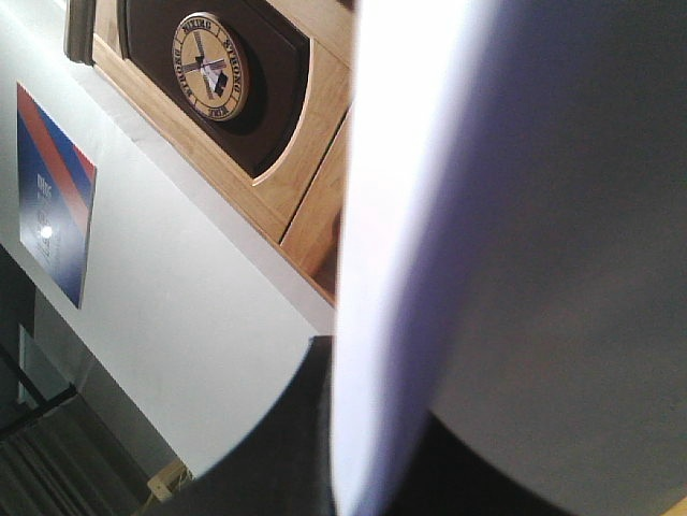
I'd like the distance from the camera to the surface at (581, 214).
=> around 24 cm
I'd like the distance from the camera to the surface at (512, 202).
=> around 21 cm
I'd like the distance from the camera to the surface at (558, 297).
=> around 25 cm
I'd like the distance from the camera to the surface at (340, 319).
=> around 8 cm
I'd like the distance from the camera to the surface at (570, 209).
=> around 24 cm
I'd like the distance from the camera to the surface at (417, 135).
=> around 7 cm
